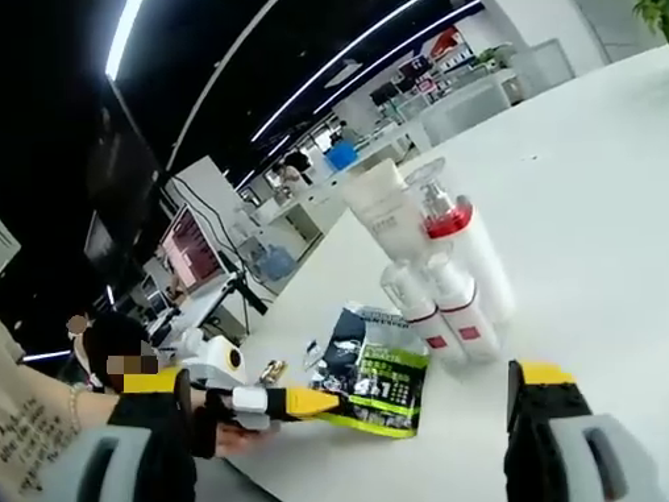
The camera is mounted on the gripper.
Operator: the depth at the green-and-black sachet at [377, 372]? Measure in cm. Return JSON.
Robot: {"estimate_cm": 24.7}
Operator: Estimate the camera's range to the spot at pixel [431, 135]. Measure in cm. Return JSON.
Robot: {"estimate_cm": 111.1}
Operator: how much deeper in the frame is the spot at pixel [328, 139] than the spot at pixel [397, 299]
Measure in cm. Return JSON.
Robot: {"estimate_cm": 502.7}
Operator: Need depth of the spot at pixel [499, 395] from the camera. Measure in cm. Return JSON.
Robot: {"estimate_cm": 17.0}
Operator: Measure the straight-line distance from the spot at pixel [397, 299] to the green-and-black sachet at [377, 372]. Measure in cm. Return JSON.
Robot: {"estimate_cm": 9.2}
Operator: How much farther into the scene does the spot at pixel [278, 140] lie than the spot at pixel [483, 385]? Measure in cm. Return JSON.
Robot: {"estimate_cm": 505.0}
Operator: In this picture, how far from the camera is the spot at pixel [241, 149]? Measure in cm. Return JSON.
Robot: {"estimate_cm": 515.0}
